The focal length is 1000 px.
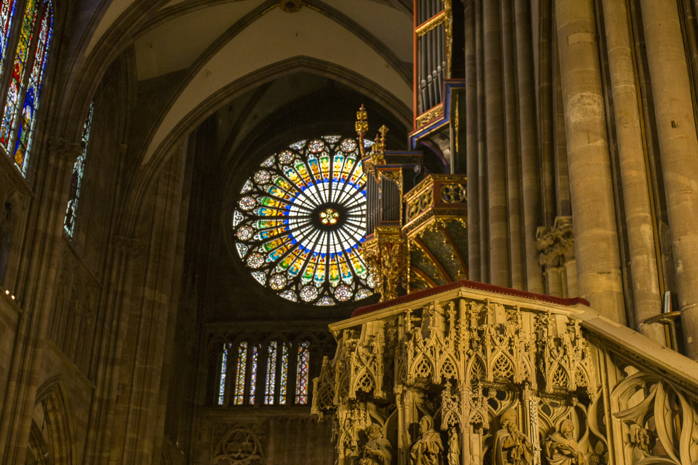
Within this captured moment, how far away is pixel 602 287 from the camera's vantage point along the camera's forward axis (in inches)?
224

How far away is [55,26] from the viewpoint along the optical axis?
16.7 m

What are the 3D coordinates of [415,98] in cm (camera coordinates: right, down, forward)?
(92, -185, 1377)

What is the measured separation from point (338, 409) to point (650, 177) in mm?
2598

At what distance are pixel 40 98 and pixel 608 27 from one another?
470 inches

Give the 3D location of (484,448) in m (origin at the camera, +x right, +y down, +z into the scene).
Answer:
(0.52, 0.83, 3.80)

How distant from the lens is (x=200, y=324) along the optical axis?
2374 cm

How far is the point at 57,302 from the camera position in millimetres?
16447

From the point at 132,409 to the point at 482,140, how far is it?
1039cm

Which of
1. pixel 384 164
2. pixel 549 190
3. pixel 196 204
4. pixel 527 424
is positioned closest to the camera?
pixel 527 424

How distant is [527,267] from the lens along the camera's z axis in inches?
322

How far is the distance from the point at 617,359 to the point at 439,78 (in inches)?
362

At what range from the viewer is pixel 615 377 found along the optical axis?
409cm

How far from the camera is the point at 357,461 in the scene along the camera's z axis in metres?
3.89

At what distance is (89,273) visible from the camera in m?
18.1

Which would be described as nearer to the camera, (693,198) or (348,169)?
(693,198)

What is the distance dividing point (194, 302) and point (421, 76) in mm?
11723

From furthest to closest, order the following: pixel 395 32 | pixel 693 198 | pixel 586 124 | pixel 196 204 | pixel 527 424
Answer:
pixel 196 204 → pixel 395 32 → pixel 586 124 → pixel 693 198 → pixel 527 424

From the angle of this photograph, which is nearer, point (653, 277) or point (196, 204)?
point (653, 277)

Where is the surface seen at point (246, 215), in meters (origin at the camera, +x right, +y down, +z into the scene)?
(-2.62, -0.44, 25.66)

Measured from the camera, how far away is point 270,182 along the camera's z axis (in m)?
26.0

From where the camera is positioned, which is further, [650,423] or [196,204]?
[196,204]

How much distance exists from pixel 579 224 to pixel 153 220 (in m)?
15.3
